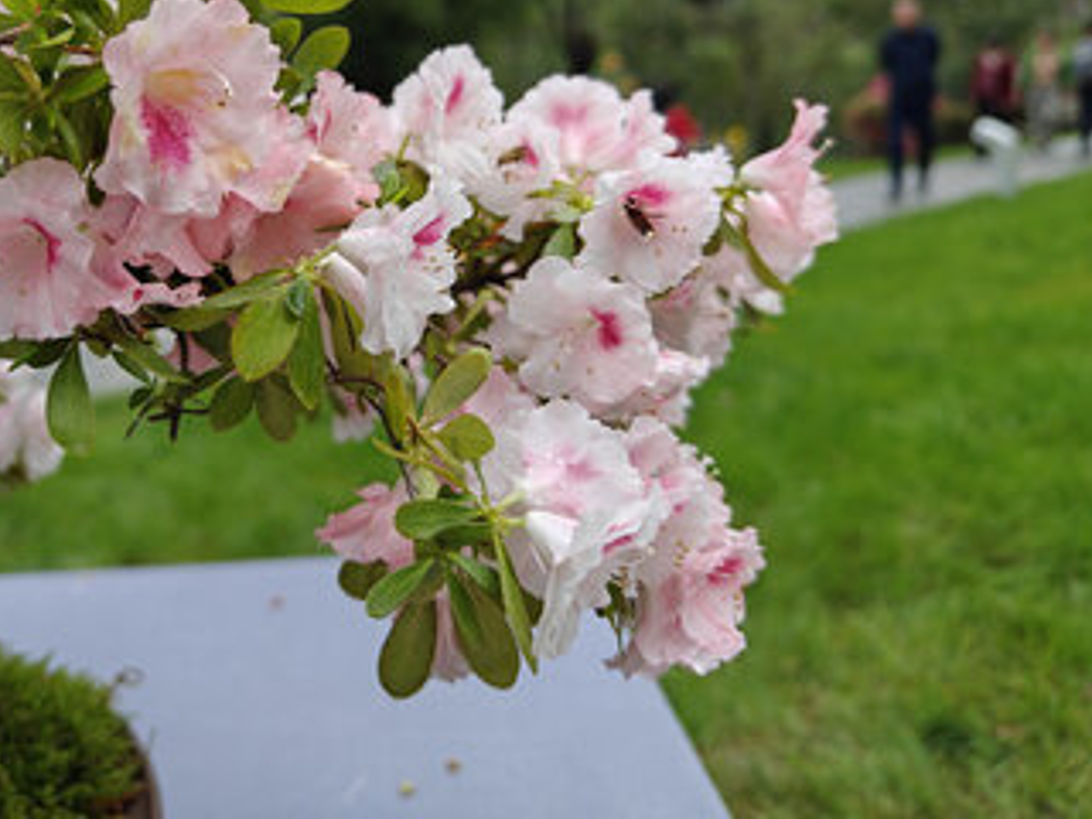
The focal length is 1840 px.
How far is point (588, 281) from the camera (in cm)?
47.4
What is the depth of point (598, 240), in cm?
48.6
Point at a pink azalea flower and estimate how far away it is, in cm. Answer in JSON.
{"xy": [571, 510], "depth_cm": 43.2}
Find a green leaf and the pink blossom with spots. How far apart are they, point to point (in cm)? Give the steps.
Green leaf: at (513, 602), depth ≈ 42.1 cm
Pink blossom with spots: at (192, 104), depth ≈ 43.6 cm
Difference in the image plane ≈ 13.7 cm
Depth difference = 43.6 - 42.1 = 1.5 cm
Straight-line distance = √(difference in the image plane² + depth difference²) = √(13.7² + 1.5²) = 13.8 cm
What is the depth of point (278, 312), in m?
0.437
